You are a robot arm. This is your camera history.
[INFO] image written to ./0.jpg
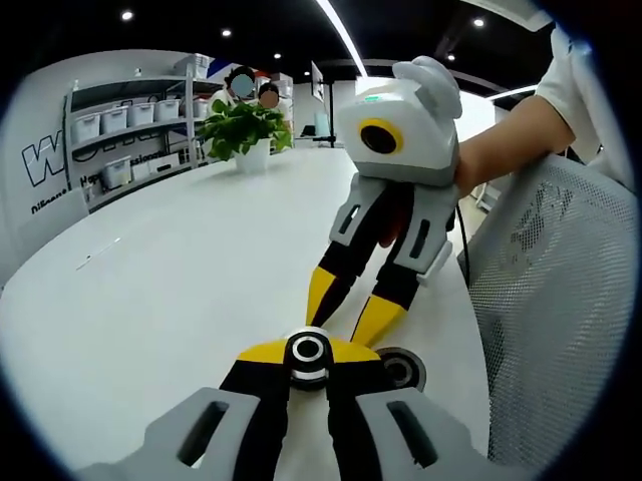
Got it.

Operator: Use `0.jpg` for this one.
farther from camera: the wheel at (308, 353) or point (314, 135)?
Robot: point (314, 135)
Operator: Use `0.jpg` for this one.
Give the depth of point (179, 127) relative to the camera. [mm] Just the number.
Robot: 2039
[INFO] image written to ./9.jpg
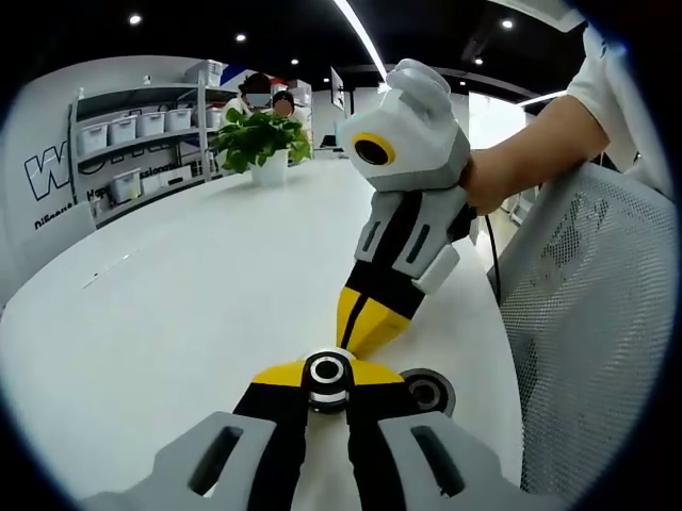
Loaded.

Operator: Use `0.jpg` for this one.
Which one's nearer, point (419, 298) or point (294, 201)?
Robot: point (419, 298)
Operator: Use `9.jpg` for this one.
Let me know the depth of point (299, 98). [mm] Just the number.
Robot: 3541
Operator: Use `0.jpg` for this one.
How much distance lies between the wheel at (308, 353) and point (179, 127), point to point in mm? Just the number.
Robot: 3075
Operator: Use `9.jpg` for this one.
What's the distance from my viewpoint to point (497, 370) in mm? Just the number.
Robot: 123
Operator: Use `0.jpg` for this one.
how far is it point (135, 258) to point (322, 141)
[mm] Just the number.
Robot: 2054
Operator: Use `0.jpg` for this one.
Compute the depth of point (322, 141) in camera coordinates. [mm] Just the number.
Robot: 1970
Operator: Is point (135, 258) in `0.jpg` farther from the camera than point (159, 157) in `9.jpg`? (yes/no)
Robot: no
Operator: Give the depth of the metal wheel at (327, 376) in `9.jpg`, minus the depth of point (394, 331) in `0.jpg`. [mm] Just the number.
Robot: -31
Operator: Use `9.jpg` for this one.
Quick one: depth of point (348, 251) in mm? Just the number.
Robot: 294
